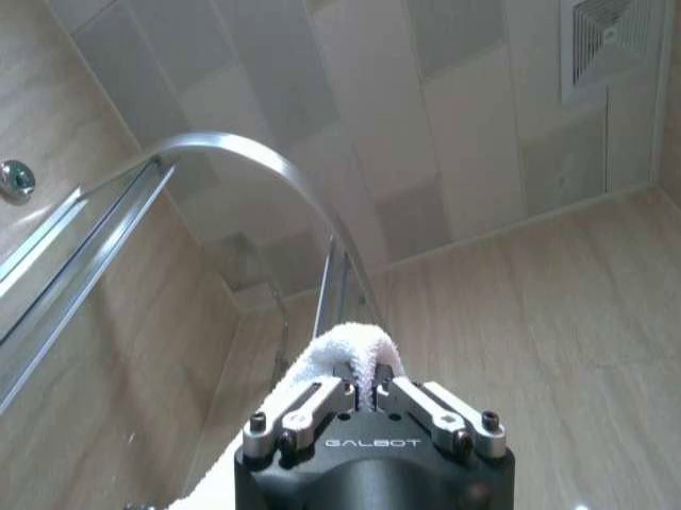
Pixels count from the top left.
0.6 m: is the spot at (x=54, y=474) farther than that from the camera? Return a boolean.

true

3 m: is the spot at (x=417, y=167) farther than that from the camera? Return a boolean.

false

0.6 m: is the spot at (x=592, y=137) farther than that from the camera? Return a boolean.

true

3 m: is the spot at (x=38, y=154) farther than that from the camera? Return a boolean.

false

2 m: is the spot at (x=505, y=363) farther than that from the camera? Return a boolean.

false

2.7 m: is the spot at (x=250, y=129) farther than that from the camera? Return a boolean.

false

